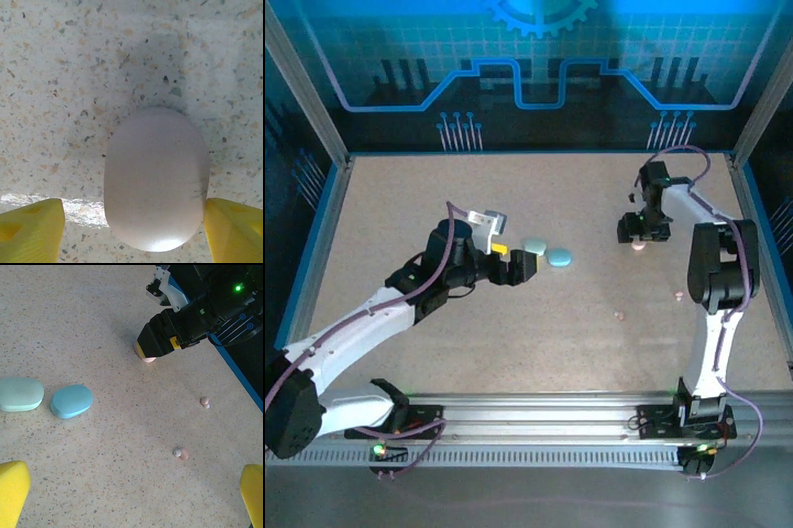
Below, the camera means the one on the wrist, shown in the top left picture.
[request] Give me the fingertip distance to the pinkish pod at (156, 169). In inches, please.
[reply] 0.8
